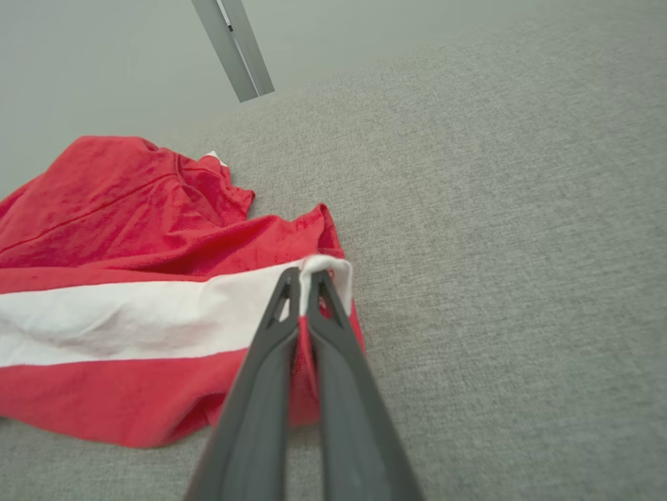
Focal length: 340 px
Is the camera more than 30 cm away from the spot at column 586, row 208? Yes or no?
no
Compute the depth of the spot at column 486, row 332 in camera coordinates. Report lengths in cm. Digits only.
12.9
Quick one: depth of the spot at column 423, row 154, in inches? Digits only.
7.9
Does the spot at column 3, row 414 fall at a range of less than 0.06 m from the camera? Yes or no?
no
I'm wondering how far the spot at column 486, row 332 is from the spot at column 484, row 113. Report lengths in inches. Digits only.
5.6
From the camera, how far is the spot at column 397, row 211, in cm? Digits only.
17.6
